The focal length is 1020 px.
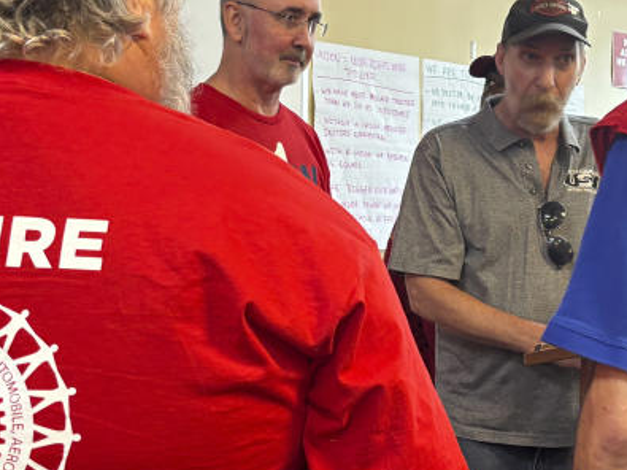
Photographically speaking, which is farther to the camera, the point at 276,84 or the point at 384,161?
the point at 384,161

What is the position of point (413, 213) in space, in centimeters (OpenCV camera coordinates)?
(22, -4, 220)

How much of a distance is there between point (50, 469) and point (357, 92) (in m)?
3.35

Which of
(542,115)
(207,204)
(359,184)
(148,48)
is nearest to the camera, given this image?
(207,204)

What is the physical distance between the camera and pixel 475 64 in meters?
2.76

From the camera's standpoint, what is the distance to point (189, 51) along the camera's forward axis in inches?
39.3

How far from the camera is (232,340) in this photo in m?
0.76

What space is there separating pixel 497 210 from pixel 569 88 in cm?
32

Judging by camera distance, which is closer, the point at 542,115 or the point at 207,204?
the point at 207,204

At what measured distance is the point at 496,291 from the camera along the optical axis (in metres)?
2.11

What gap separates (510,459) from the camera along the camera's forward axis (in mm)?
2038

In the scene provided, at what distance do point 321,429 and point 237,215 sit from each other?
0.20 meters

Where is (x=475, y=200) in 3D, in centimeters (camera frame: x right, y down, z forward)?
(34, -7, 215)

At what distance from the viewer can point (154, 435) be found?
0.74 metres

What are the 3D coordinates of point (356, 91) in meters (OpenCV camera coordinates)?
(0.17, -0.55, 3.97)

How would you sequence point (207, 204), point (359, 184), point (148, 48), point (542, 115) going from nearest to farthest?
point (207, 204)
point (148, 48)
point (542, 115)
point (359, 184)

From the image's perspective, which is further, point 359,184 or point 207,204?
point 359,184

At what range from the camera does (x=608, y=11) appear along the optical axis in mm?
5400

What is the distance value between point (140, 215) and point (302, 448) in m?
0.26

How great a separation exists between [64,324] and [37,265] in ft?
0.15

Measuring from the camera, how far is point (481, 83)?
180 inches

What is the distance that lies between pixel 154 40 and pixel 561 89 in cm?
145

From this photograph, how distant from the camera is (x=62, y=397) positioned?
2.37ft
